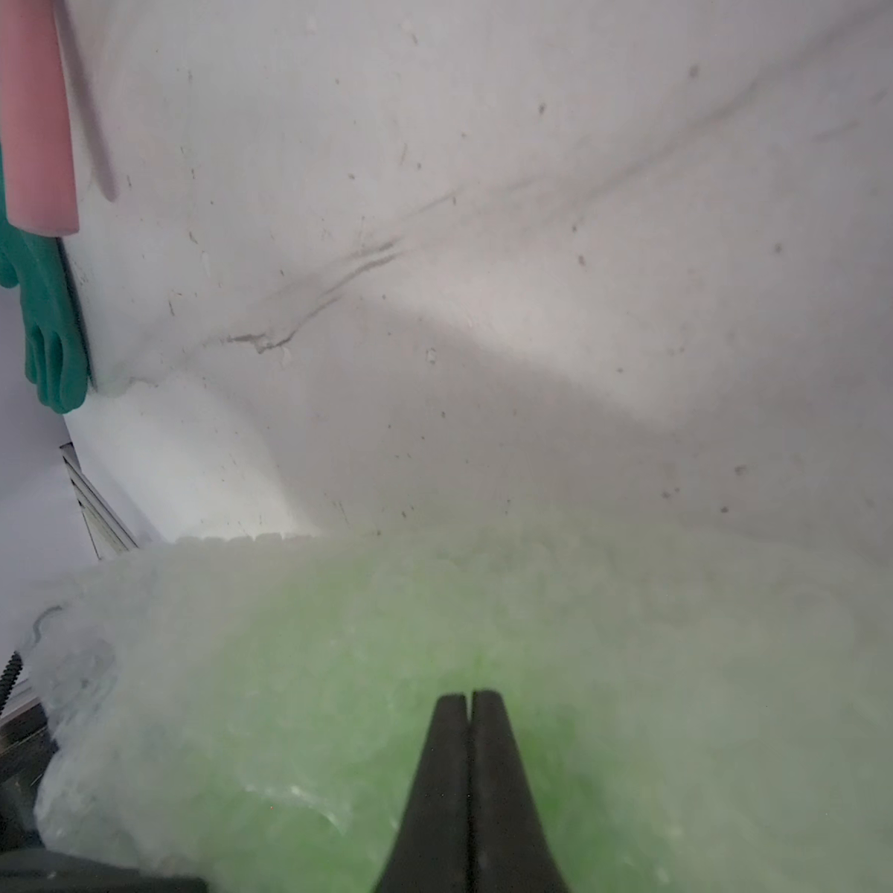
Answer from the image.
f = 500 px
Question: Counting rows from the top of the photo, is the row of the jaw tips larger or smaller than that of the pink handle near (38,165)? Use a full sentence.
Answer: The row number is larger for the jaw tips.

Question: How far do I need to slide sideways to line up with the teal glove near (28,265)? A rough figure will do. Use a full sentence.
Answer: For the fingers to line up with the teal glove near (28,265), the hand should shift 12 inches left.

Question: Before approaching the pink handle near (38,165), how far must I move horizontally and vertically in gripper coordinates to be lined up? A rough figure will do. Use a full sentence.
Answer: To center the pink handle near (38,165) on the tool axis, the gripper moves 7 inches left and 4 inches up.

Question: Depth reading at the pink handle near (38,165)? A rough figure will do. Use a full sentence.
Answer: The pink handle near (38,165) appears at a camera distance of 8 inches.

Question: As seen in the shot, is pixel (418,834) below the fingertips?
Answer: Yes.

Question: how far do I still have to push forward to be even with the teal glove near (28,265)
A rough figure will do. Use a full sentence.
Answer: The along-axis distance from the fingertips to the teal glove near (28,265) works out to 11 inches.

